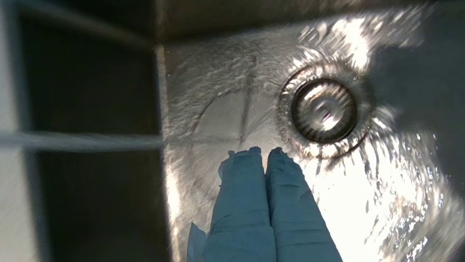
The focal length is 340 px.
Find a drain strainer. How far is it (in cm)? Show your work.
Location: (325, 108)
Edges: (278, 110), (372, 110)
Size in the image = 372 - 278 = 94 px
Physical size ≈ 11.6 cm
Distance from the camera = focal length × physical size / size in the image = 340 × 11.6 / 94 = 42.0 cm
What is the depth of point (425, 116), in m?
0.393
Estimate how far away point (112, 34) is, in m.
0.437
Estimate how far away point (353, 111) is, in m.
0.424
